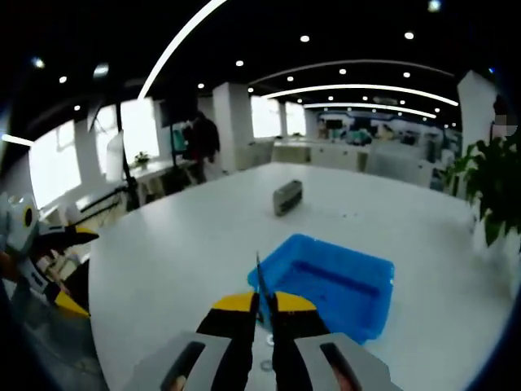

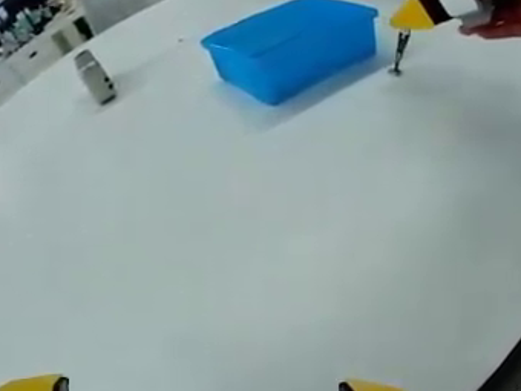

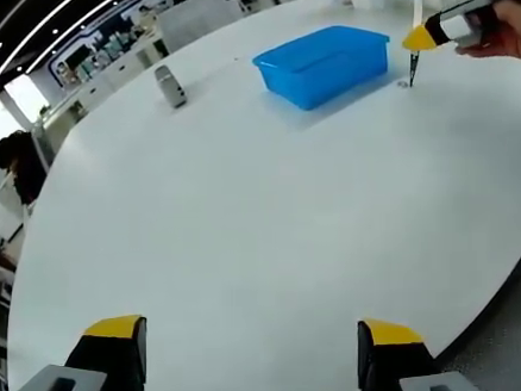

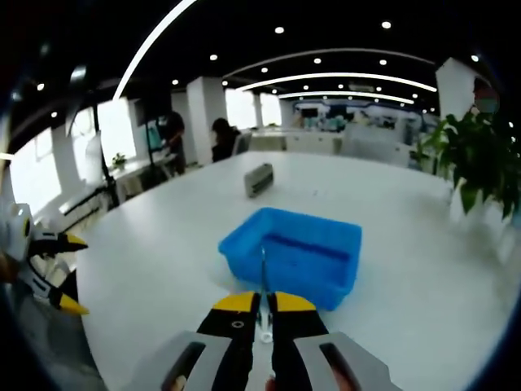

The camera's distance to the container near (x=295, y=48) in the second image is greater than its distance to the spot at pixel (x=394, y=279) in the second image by 0.10 m.
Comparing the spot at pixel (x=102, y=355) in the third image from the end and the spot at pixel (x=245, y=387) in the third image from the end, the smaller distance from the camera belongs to the spot at pixel (x=245, y=387) in the third image from the end.
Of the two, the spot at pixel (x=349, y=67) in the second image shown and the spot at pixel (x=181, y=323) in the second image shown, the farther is the spot at pixel (x=349, y=67) in the second image shown.
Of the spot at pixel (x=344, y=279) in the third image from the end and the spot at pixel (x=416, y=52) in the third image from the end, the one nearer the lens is the spot at pixel (x=344, y=279) in the third image from the end.
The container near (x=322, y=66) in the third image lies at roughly 0.26 m from the camera.
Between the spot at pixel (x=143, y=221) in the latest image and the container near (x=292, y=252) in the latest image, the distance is 0.41 m.
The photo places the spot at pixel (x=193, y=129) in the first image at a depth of 2.22 m.
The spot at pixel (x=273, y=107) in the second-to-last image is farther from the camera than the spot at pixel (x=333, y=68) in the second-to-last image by 0.06 m.
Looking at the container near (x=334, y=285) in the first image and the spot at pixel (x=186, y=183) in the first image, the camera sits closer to the container near (x=334, y=285) in the first image.
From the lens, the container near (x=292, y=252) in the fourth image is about 0.27 m away.
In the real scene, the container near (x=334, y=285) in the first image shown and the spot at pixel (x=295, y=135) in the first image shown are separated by 6.12 m, point to point.
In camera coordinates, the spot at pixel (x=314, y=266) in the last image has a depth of 0.23 m.
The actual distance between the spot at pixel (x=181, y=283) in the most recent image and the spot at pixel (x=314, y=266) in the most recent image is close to 0.20 m.
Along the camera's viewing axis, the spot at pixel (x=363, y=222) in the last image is 0.31 m out.
